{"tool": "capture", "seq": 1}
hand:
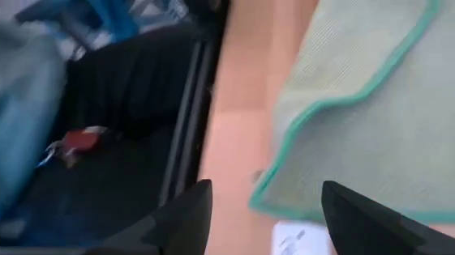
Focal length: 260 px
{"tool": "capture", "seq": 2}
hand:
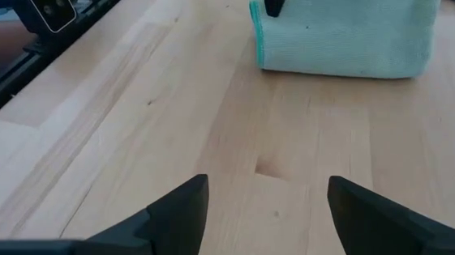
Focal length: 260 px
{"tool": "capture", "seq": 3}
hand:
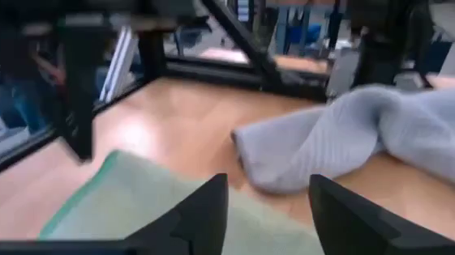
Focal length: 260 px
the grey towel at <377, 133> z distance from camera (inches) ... 10.8
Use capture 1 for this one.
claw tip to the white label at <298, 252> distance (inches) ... 2.9
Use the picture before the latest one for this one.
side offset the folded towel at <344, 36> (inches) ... right: 3.3
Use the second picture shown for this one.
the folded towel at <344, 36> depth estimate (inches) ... 10.1
